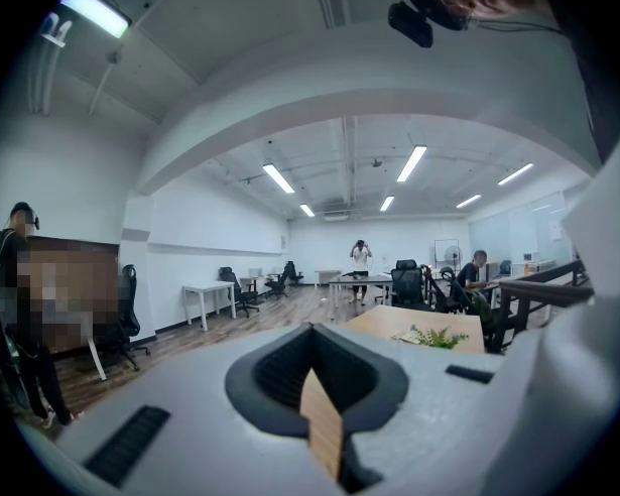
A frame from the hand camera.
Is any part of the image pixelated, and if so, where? Yes, a patch on the left.
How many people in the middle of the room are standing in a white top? There is one person in a white top standing there.
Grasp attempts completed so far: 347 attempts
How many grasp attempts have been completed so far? 347 attempts
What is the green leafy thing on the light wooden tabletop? It is a plant, or some plant leaves.
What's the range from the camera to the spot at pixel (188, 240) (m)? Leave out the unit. 2.30
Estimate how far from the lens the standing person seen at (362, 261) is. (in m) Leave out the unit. 3.45
